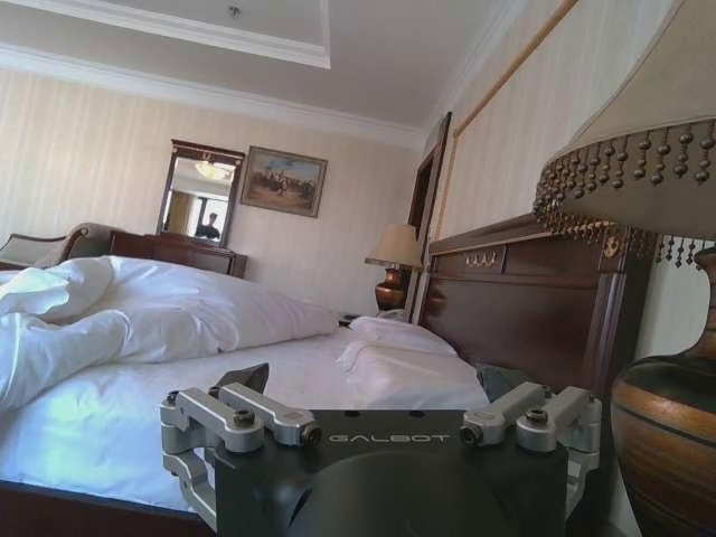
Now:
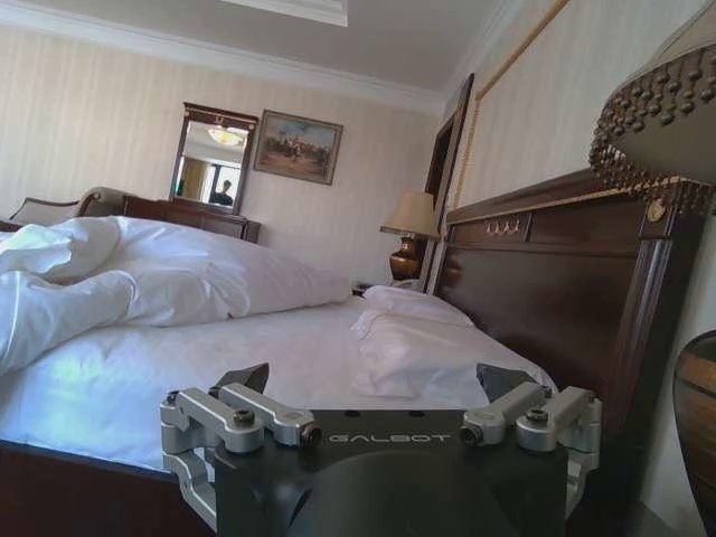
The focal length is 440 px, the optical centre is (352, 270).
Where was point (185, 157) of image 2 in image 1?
[172, 191]
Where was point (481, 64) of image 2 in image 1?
[458, 103]
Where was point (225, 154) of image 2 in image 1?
[211, 188]
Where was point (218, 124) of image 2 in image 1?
[205, 160]
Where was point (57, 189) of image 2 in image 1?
[43, 225]
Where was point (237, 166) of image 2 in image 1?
[223, 198]
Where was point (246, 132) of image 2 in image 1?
[233, 167]
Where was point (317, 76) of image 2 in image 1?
[301, 113]
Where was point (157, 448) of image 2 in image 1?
[151, 482]
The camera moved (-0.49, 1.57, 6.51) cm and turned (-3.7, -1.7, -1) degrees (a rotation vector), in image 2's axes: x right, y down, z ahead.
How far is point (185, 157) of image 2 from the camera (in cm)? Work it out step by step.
Match in image 1: (172, 191)
Lens distortion: small
With the camera's turn undone = (172, 191) rotated by (3.7, 1.7, 1) degrees = (186, 159)
Shift in y = 159 - 157 = 2 px, too small to triangulate
Depth by eye ≈ 436.4 cm
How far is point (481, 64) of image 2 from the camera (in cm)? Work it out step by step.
Match in image 1: (458, 103)
Lens distortion: small
With the camera's turn undone = (458, 103) rotated by (3.7, 1.7, 1) degrees = (478, 70)
Shift in y = 70 - 64 = 6 px, too small to triangulate
Depth by eye ≈ 305.2 cm
